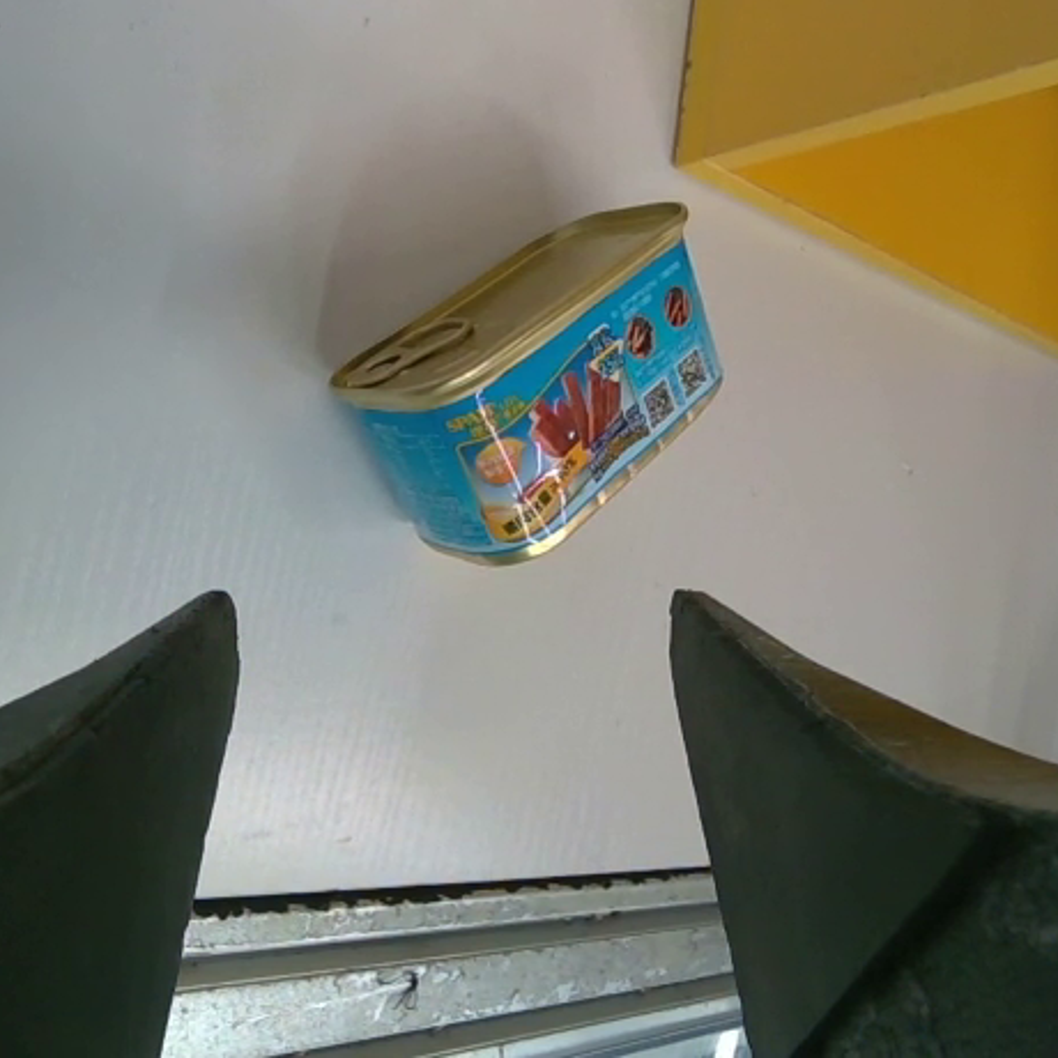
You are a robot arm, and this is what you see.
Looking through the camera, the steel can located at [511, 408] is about 198 millimeters away.
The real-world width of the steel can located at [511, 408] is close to 93 millimeters.
